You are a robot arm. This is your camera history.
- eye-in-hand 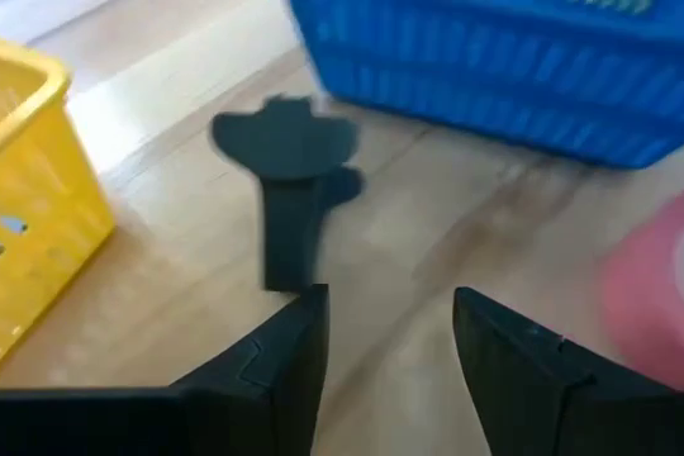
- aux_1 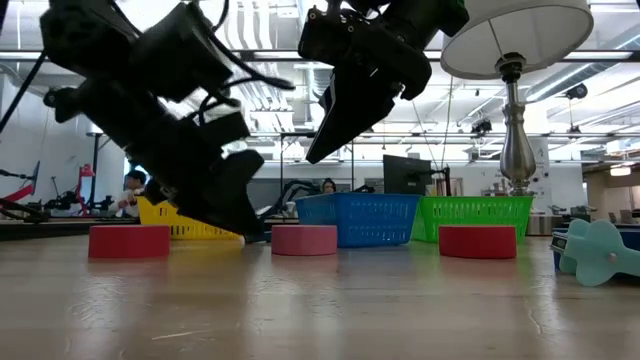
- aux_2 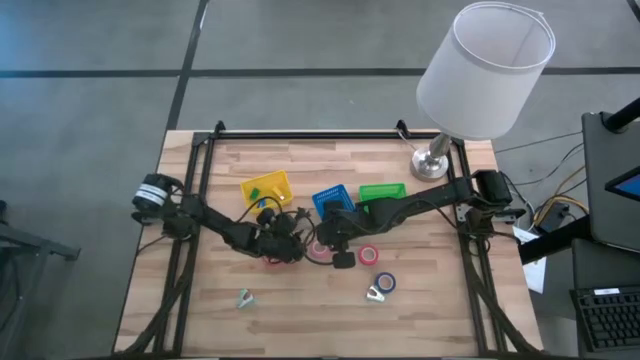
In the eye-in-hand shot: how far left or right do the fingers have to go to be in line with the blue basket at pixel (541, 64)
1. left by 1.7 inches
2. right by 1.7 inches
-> 2
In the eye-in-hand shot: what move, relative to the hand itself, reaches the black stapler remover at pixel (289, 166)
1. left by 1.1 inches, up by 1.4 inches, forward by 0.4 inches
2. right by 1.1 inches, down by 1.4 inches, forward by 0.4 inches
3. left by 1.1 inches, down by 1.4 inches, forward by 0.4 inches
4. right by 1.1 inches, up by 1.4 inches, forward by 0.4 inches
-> 1
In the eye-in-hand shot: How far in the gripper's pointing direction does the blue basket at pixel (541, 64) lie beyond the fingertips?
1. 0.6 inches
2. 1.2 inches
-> 2
